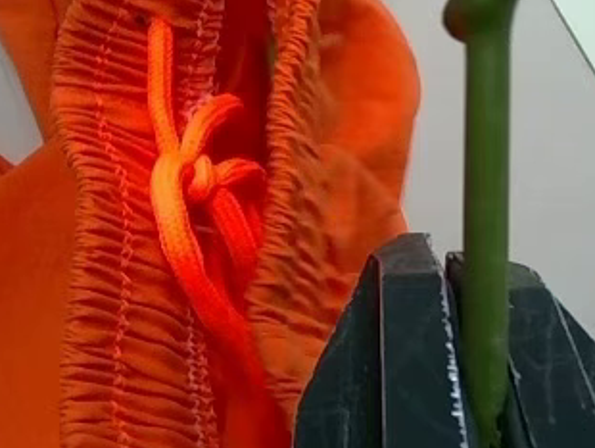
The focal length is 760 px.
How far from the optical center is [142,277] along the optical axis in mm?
112

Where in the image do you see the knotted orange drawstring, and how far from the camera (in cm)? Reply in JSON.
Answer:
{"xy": [196, 187], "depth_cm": 11.8}

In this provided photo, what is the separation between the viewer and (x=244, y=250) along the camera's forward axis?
11.3 cm

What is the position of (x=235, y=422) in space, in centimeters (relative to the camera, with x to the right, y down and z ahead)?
(-0.8, 2.8, 11.0)

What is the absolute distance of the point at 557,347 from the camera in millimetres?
69

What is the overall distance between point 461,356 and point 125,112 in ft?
0.257

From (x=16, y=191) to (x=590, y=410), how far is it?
0.744ft

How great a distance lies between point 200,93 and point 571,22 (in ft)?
1.033

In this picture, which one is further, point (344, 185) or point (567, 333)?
point (344, 185)

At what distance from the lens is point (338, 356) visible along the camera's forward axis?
71 millimetres

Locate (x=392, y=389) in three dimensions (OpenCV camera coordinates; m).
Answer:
(0.008, 0.014, 0.065)

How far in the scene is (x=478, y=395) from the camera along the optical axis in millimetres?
67

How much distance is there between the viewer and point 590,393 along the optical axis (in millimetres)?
65

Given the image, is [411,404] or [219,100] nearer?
[411,404]

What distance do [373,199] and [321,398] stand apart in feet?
0.213

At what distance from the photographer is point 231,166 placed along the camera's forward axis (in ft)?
0.399

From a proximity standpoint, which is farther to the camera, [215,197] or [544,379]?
[215,197]

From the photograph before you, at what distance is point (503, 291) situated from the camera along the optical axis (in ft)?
0.231
